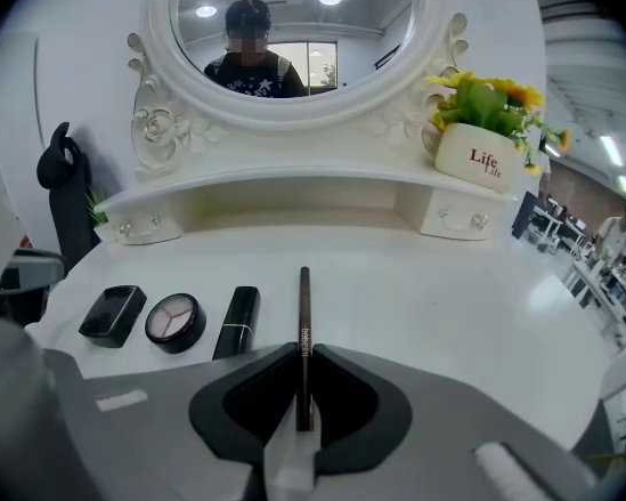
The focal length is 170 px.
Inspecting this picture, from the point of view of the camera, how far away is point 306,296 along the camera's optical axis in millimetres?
142

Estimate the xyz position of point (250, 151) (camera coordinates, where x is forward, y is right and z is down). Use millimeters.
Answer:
(271, -108, -175)

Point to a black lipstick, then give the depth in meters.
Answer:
(237, 321), 0.107 meters

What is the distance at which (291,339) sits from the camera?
117 millimetres

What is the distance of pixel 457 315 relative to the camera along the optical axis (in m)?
0.125

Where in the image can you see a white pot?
[489,155]

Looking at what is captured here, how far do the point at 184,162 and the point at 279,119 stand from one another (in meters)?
0.199

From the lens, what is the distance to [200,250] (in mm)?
211

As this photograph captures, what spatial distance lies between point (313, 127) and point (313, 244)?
0.190 m

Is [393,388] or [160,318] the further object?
[160,318]

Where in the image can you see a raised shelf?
(287, 196)

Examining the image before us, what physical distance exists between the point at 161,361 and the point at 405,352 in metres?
0.184

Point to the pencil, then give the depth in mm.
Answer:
[303, 316], 124 mm

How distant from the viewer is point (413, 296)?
14.7 centimetres

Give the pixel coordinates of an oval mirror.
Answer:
(357, 21)

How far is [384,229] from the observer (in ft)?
0.828

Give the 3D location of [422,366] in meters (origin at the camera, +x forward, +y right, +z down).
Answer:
(0.094, 0.077, 0.080)

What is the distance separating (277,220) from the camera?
0.277m

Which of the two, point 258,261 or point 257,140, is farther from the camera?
point 257,140

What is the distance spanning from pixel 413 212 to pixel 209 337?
30.8cm

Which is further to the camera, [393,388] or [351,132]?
[351,132]

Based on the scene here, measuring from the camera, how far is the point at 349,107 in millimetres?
223

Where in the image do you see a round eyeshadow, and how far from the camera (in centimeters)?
[176, 321], 10.2 centimeters
